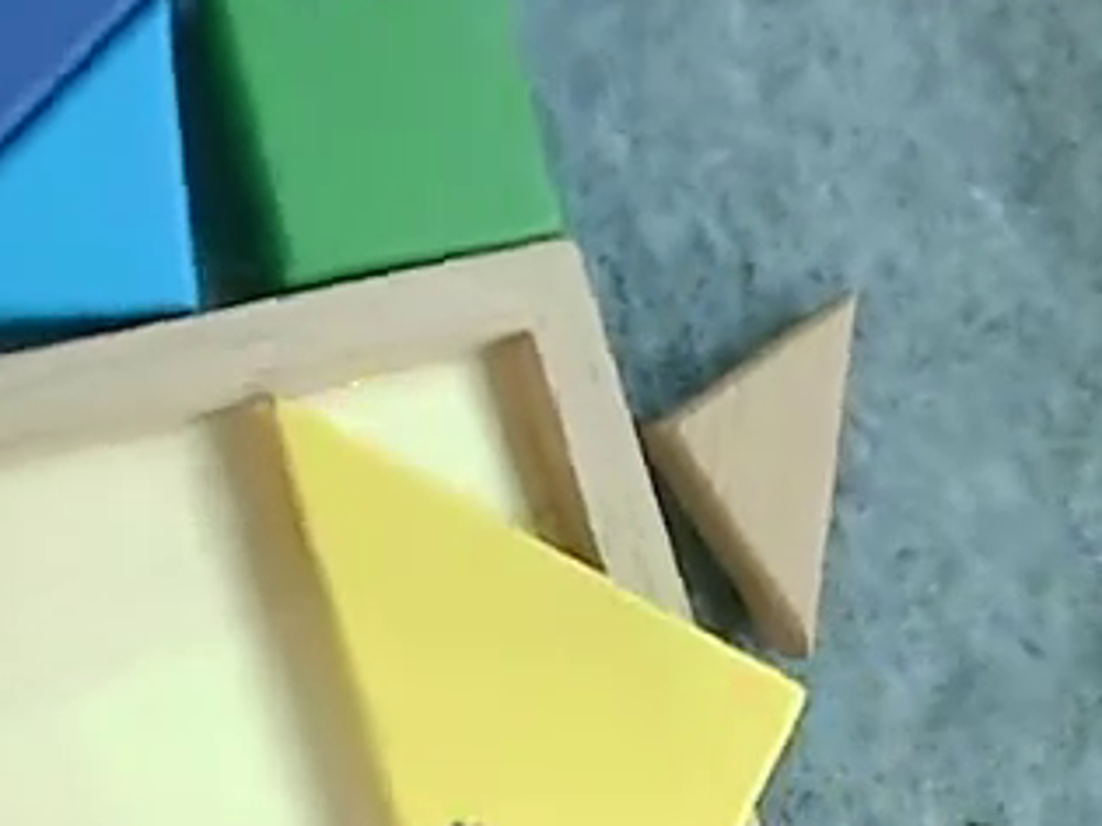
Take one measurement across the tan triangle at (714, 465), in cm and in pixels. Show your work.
Real span ≈ 2.4 cm
Edge pixels: (648, 458), (836, 480)
Apparent span = sqrt((836 - 648)^2 + (480 - 458)^2) = 189 px
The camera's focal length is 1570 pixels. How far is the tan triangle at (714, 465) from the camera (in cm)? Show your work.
Distance = focal length * real span / apparent span = 1570 * 2.4 / 189 = 19.9 cm
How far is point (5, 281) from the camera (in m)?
0.159
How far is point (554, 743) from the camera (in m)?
0.166
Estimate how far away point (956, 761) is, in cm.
20.9
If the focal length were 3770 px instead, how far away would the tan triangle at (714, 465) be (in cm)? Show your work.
Distance = focal length * real span / apparent span = 3770 * 2.4 / 189 = 47.9 cm
